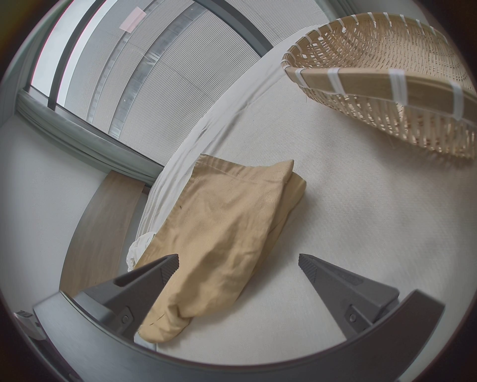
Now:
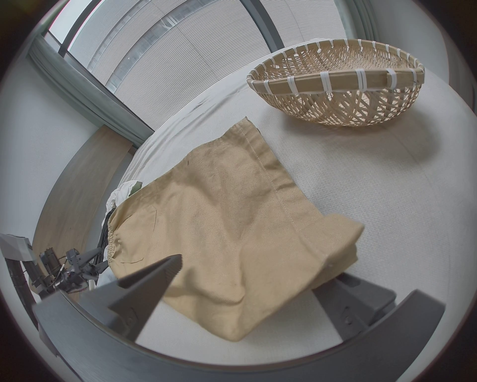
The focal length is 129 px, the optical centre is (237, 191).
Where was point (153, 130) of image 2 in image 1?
[162, 166]
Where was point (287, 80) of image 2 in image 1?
moved
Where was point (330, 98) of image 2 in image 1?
moved
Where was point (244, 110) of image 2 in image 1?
[273, 126]
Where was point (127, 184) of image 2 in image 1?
[143, 239]
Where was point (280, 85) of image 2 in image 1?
moved
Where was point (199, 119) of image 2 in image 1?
[208, 149]
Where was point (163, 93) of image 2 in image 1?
[164, 127]
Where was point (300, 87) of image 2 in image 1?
moved
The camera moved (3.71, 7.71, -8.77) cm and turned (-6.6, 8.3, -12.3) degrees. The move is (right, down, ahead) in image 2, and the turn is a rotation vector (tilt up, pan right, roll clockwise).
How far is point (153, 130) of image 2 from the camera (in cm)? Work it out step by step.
Match in image 1: (162, 166)
Lens distortion: too large to triangulate
Depth ≈ 107.5 cm
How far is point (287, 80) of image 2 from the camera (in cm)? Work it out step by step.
Match in image 1: it moved, so can't triangulate
Depth ≈ 8.8 cm
